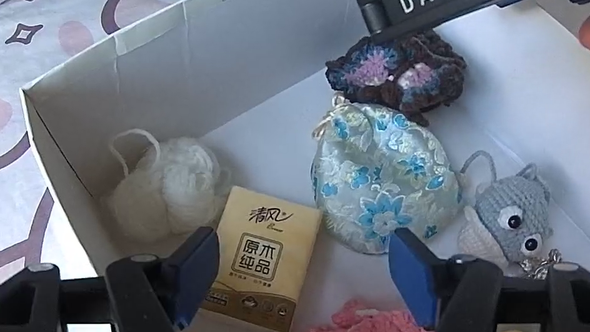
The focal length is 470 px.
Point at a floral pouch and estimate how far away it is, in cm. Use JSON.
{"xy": [385, 180], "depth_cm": 27.1}
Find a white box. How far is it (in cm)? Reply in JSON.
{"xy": [207, 24], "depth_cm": 23.6}
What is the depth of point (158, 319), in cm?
7.4
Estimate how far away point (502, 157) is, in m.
0.319
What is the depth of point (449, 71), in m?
0.281
